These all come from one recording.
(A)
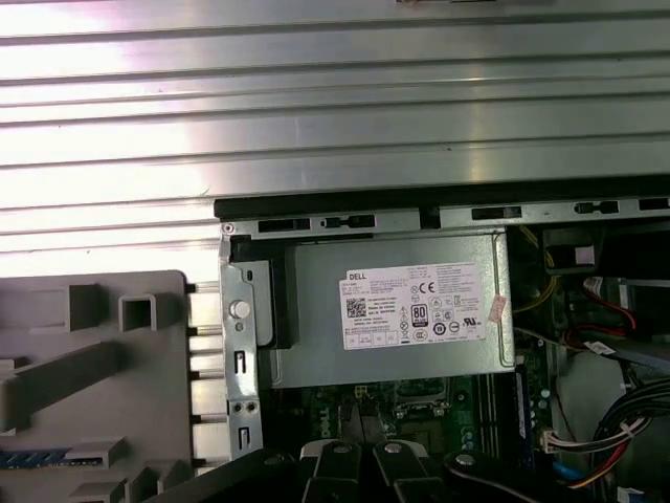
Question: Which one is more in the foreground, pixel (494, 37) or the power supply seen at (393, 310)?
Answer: the power supply seen at (393, 310)

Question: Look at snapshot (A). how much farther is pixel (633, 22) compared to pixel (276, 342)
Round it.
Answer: ~19cm

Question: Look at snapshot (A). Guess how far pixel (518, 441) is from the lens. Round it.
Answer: ~35cm

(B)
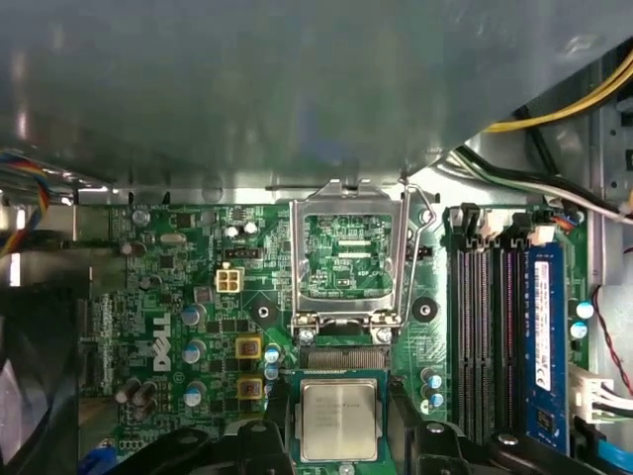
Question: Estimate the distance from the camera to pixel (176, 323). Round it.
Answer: ~18cm

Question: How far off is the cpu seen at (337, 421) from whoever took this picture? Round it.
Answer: ~15cm

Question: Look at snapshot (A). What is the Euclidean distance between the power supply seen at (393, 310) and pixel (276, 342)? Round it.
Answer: ~6cm

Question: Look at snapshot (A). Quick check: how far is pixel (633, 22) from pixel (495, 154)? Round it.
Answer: ~19cm

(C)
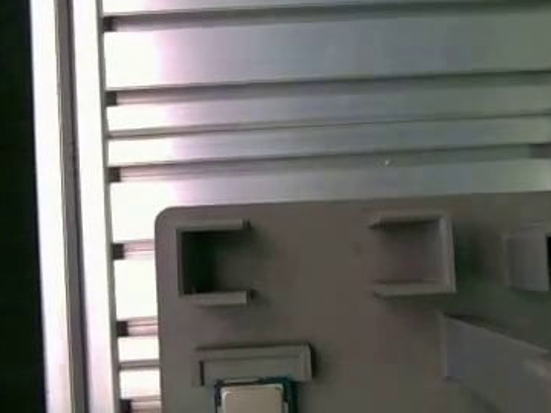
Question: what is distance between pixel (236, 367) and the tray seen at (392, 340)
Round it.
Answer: ~8cm

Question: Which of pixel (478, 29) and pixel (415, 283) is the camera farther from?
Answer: pixel (478, 29)

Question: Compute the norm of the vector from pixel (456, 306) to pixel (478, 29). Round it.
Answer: ~15cm

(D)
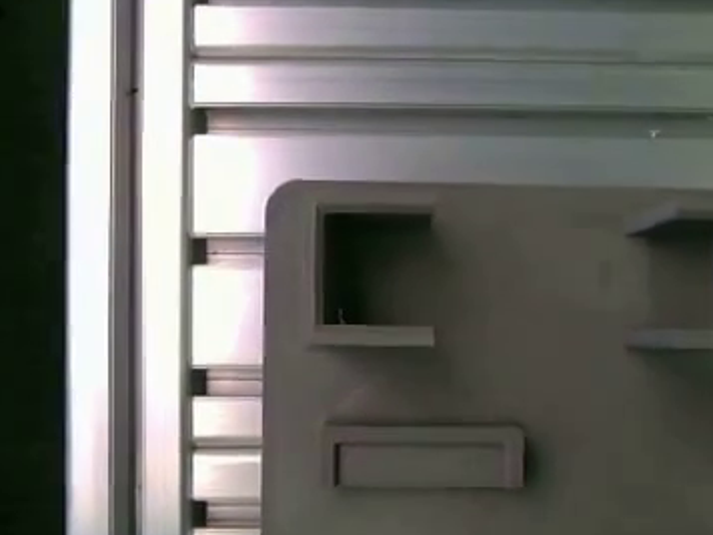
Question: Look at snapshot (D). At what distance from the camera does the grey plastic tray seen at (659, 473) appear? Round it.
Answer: ~23cm

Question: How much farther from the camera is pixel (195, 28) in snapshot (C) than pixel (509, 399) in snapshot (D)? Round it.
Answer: 9cm

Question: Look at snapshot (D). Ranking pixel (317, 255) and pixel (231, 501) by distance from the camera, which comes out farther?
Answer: pixel (231, 501)

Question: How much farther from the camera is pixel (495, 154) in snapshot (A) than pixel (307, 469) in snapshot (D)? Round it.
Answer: 16cm

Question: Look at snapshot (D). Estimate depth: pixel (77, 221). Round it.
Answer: ~24cm

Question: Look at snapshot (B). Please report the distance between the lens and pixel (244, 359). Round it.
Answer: ~18cm

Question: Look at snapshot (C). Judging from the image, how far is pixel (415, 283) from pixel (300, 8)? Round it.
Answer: ~16cm

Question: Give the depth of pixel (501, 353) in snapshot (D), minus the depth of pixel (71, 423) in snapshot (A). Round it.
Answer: -13cm

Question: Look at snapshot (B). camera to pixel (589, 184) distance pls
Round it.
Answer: ~20cm

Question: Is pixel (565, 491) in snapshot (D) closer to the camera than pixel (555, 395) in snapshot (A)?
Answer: yes

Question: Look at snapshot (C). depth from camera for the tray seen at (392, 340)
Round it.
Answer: ~30cm

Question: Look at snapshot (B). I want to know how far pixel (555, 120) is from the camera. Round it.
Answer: ~15cm

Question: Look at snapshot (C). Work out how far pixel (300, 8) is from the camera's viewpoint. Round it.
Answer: ~33cm

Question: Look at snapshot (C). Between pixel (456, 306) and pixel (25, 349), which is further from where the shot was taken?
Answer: pixel (25, 349)

